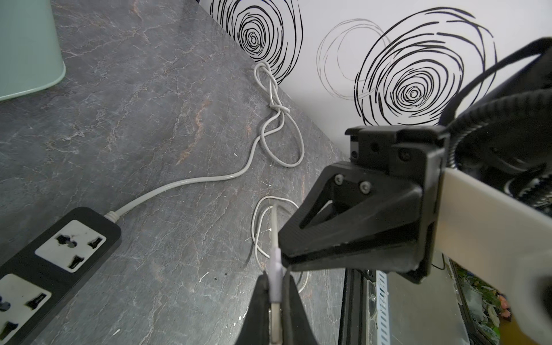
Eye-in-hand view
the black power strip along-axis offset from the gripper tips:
4.7 cm.
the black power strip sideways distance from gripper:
Left by 18.9 cm.
